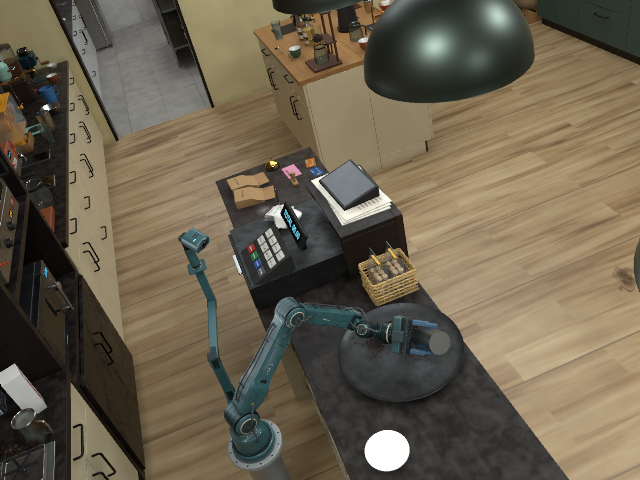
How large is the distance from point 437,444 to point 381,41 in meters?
1.07

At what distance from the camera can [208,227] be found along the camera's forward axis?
14.826 feet

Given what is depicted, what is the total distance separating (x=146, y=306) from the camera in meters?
3.96

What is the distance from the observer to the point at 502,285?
11.324ft

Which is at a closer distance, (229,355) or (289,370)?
(289,370)

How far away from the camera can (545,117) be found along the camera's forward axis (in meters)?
4.73

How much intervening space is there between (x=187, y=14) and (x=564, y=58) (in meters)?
3.50

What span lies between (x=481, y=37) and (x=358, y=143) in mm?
3344

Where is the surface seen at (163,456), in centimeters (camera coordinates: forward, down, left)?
(303.0, 110.0, 79.5)

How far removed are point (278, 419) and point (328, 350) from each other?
1.24 metres

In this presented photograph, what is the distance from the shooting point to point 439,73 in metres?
1.14

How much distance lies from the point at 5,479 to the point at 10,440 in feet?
0.57

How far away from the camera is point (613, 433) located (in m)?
2.64

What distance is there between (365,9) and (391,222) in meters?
3.18

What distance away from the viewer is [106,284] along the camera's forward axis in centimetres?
370.7

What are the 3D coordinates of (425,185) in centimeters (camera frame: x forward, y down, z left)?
(436.1, -39.8, -77.1)

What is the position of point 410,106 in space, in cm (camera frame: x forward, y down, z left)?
(442.3, -99.0, -67.1)

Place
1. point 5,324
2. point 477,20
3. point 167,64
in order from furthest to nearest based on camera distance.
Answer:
point 167,64
point 5,324
point 477,20

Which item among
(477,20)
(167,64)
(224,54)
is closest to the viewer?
(477,20)

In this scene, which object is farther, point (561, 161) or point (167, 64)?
point (167, 64)

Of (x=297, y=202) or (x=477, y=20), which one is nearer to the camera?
(x=477, y=20)

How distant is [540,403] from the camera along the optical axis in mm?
2825

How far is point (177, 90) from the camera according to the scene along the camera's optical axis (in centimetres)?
673.5
